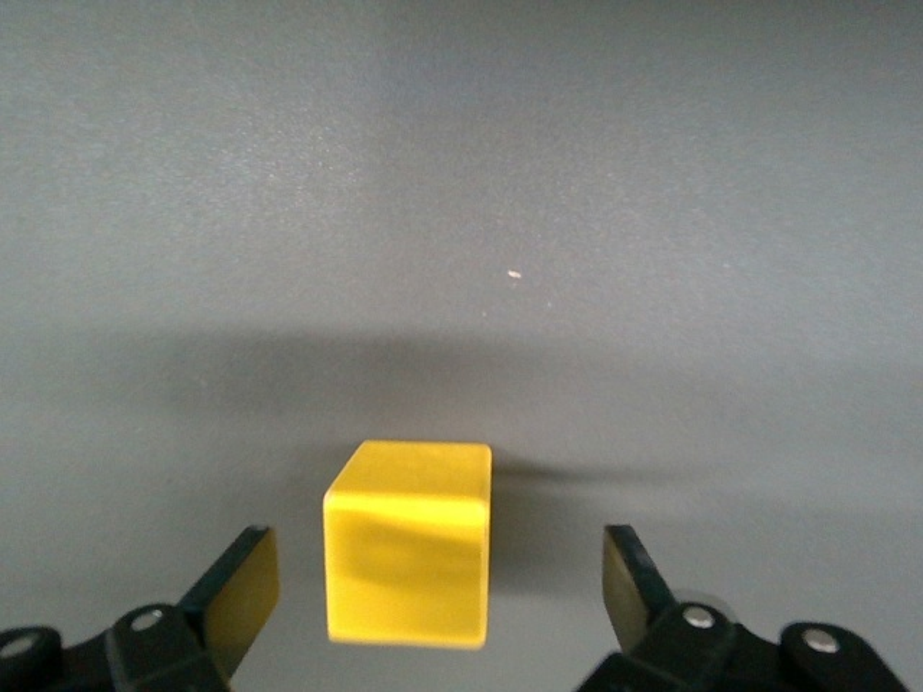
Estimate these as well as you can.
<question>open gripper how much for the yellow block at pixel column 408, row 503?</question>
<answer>The yellow block at pixel column 408, row 503: about 46 millimetres.</answer>
